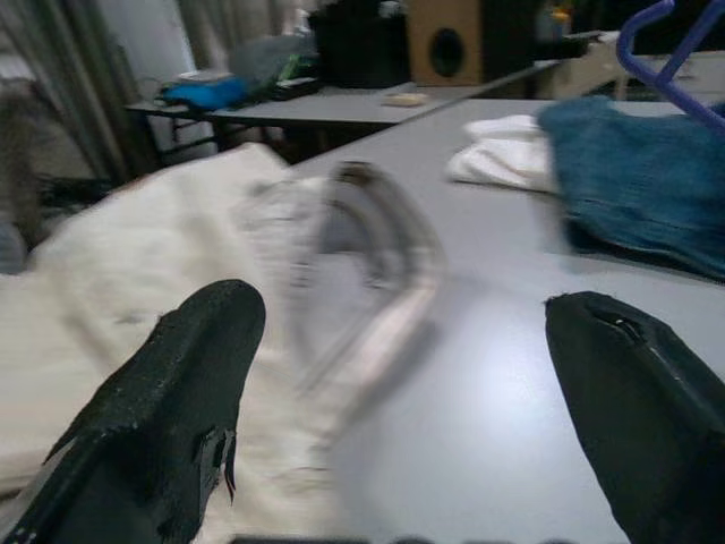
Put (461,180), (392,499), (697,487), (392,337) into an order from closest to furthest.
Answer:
(697,487) → (392,499) → (392,337) → (461,180)

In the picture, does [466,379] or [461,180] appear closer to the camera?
[466,379]

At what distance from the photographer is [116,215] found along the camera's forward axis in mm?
324

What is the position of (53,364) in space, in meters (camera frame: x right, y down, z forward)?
(-0.141, 0.038, 0.211)

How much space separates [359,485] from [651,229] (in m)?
0.294

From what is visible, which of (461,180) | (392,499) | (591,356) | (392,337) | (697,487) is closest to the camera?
(697,487)

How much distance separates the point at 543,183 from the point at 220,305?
1.578 ft

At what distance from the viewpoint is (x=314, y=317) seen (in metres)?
0.301

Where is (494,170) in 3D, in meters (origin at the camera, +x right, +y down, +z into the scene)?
(0.156, -0.129, 0.538)

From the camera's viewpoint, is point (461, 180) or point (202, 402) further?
point (461, 180)

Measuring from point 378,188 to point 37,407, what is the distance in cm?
23.6

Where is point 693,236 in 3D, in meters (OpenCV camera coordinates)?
(0.245, -0.033, 0.336)

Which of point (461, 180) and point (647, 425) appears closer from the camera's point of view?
point (647, 425)

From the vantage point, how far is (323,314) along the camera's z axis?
1.001 ft

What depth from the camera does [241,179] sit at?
0.317m

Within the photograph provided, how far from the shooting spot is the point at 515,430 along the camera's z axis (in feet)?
0.790

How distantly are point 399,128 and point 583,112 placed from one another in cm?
36.6

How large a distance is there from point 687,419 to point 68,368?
23.1 cm

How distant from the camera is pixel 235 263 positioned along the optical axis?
0.870 feet

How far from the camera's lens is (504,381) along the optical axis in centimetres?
27.2

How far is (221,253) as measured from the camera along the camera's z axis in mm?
272

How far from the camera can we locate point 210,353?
7.5 cm

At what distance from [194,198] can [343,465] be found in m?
0.200
